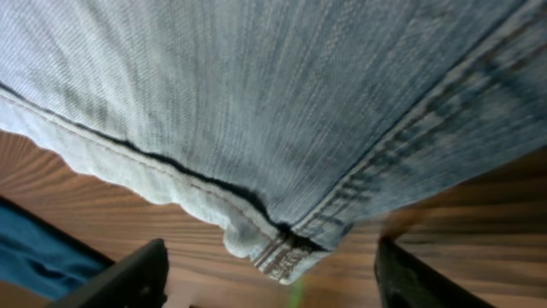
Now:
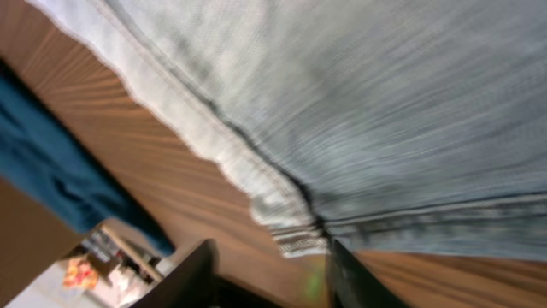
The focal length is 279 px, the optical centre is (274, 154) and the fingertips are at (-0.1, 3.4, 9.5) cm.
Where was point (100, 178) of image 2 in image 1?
[71, 249]
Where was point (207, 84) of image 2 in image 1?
[110, 124]
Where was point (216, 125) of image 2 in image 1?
[142, 161]
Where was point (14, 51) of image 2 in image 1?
out of view
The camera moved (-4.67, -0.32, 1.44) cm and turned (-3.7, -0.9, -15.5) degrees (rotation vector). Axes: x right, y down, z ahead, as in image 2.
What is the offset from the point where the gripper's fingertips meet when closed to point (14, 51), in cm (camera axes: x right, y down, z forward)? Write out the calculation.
Match in image 1: out of view, so can't triangulate
Estimated depth ≈ 20.7 cm
Right of the camera ≈ -19.5 cm
Down from the camera ≈ -7.7 cm
From the fingertips = (right, down, depth) - fingertips = (-19.5, -7.7, 20.7) - (-0.1, 3.4, 9.5) = (-19.4, -11.1, 11.2) cm
Between the fingers? no
